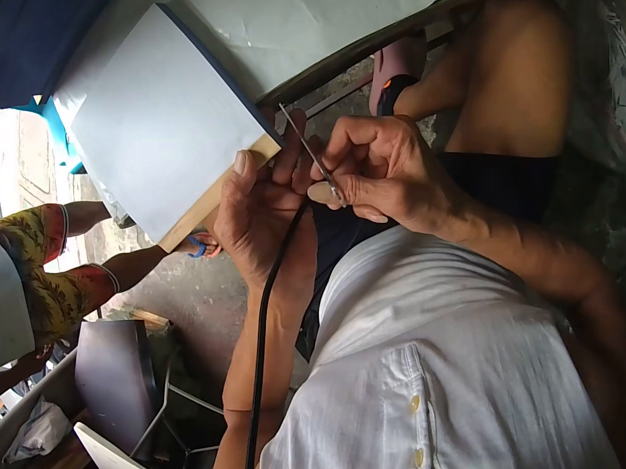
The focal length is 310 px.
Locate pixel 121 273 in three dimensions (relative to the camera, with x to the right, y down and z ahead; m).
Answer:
(-0.559, 0.115, 0.788)

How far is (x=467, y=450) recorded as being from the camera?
0.130 metres

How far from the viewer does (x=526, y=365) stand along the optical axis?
0.529ft

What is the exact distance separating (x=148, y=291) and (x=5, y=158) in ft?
7.764

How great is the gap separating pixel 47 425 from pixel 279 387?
60.83 inches

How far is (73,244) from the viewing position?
187.6cm

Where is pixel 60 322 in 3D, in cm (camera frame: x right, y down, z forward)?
(-62.3, 22.2, 56.7)

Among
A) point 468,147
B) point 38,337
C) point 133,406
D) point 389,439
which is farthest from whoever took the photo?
point 133,406

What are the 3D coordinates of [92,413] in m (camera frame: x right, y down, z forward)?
(-1.169, 0.980, 1.164)

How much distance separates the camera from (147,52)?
200 mm

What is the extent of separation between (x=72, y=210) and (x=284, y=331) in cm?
91.8

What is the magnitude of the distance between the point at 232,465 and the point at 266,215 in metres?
0.268

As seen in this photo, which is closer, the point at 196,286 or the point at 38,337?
the point at 38,337

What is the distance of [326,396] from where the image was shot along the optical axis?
9.19 inches

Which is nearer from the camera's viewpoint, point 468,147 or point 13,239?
point 468,147

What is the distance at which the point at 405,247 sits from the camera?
0.353 meters

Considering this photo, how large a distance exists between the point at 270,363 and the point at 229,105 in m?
0.253

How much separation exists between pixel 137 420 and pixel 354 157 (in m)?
1.548

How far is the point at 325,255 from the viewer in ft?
1.579

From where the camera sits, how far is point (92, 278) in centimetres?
67.6

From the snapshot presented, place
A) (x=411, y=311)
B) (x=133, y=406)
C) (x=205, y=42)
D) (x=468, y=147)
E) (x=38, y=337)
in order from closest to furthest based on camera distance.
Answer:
(x=205, y=42) < (x=411, y=311) < (x=468, y=147) < (x=38, y=337) < (x=133, y=406)

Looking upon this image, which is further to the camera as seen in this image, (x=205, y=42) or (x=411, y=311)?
(x=411, y=311)

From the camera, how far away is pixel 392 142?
21.4cm
